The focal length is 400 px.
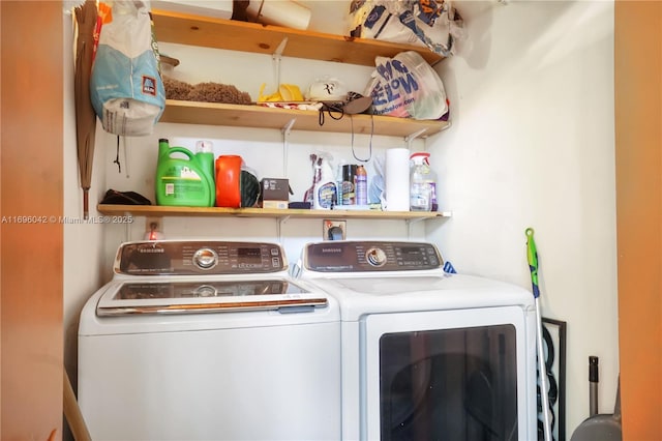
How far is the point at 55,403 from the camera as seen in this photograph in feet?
1.91

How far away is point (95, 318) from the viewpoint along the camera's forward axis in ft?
3.16

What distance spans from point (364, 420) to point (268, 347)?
1.16 feet

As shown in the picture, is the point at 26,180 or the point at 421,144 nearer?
the point at 26,180

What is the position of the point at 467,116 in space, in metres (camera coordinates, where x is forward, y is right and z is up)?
(1.89, 0.64, 0.49)

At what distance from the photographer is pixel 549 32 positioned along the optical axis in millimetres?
1422

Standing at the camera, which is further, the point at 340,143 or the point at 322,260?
the point at 340,143

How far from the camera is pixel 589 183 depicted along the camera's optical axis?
1266 millimetres

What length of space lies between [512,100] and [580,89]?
310 millimetres

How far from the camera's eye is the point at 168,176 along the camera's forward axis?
5.51ft

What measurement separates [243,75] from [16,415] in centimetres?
186

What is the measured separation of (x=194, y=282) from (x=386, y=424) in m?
0.80

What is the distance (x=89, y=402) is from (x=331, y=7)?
1995 millimetres

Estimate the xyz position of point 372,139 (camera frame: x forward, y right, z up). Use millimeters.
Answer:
(2211, 231, 448)

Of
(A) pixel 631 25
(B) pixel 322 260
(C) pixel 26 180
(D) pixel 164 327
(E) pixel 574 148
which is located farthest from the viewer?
(B) pixel 322 260

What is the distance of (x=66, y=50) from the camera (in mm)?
1095

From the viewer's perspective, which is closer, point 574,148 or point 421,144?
point 574,148

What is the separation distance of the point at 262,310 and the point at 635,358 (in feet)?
2.75

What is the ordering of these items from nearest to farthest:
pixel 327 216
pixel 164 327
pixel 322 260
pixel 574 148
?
pixel 164 327, pixel 574 148, pixel 322 260, pixel 327 216

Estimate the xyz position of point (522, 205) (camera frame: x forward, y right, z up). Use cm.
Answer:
(153, 73, 6)

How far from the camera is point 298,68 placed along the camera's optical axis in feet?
6.91

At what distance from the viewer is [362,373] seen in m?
1.14

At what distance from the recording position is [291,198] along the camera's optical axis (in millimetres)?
2074
